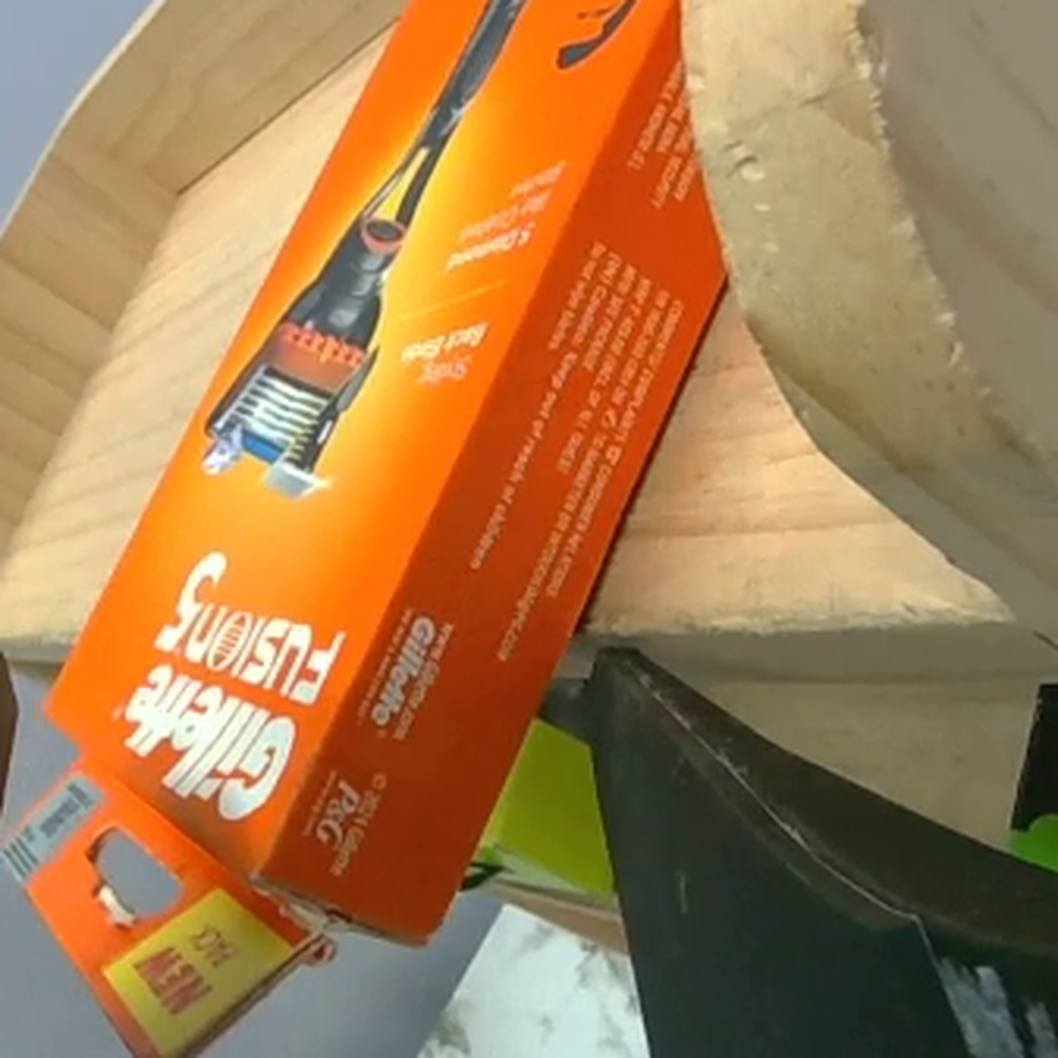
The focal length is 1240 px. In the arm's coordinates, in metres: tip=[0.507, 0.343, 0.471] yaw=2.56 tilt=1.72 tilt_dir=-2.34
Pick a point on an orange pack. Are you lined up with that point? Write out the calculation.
Orange pack: at (321, 645)
Spot straight below the gripper: (297, 681)
Gap right in the picture ≈ 0.007 m
Gap up in the picture ≈ 0.001 m
Picture right, in the arm's axes = (cos(yaw), sin(yaw)) = (cos(2.56), sin(2.56)) = (-0.836, 0.549)
Picture up, in the arm's axes = (-sin(yaw), cos(yaw)) = (-0.549, -0.836)
Move = gap right * picture right + gap up * picture up = 0.007 * (-0.836, 0.549) + 0.001 * (-0.549, -0.836) = (-0.006, 0.003) m
New position = tip + move = (0.507, 0.343) + (-0.006, 0.003) = (0.501, 0.346) m
Distance to move = sqrt((-0.006)^2 + 0.003^2) = 0.007 m
Lined up (within 0.02 m)? 0.007 < 0.02, so yes
